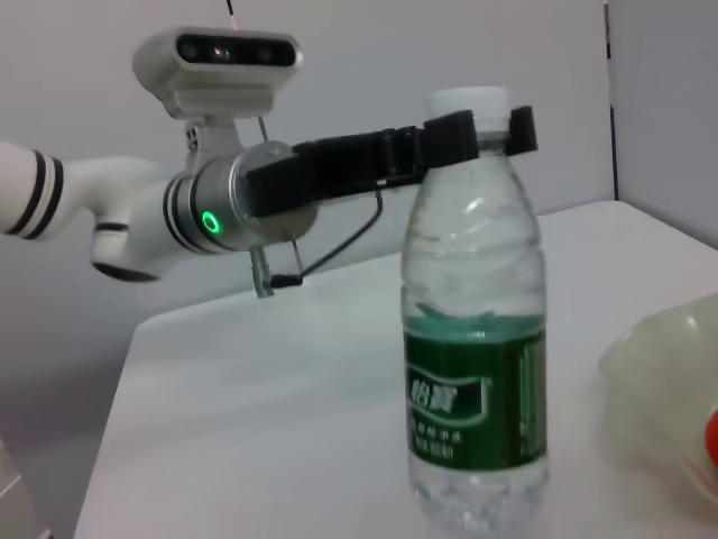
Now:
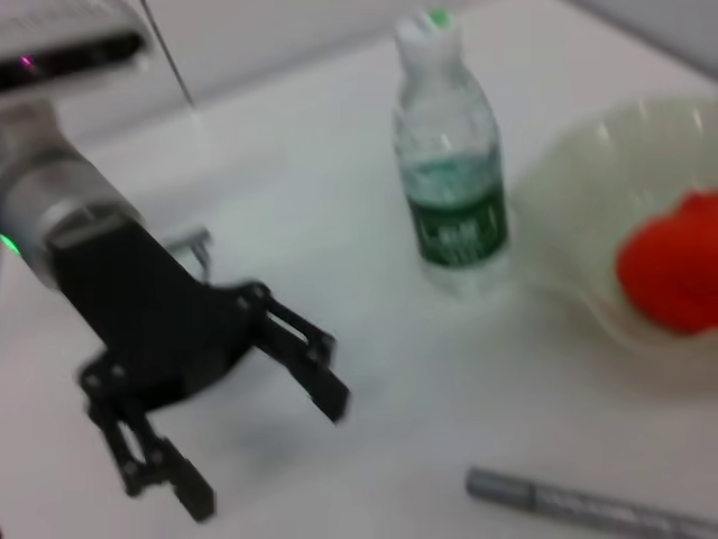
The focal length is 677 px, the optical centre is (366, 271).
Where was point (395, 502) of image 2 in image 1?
out of view
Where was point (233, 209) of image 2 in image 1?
[335, 366]
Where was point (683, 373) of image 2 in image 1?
out of view
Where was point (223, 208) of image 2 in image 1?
[326, 365]
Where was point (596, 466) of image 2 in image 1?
out of view
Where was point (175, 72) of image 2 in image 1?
[298, 254]
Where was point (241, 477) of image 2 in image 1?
out of view
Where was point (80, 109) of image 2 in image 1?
[213, 275]
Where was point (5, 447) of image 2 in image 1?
out of view
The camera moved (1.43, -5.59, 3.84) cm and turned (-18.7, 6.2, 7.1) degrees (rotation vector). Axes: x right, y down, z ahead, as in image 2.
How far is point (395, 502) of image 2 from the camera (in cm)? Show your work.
Match in image 1: out of view, so can't triangulate
Depth: about 34.5 cm
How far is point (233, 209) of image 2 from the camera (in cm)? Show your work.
Match in image 1: (335, 366)
Lens distortion: small
With the camera's turn undone = (335, 366) rotated by (18.7, -6.2, -7.1) degrees = (258, 151)
Disparity in y = 151 - 209 = -58 px
Pixels from centre = 151 - 271 = -120 px
Depth = (focal length * move down - pixels from centre * move ahead) / disparity = (677 * (-5.59) - (-120) * 3.84) / (-58) = (-3784.43 - (-460.8)) / (-58) = -3323.63 / (-58) = 57.3 cm
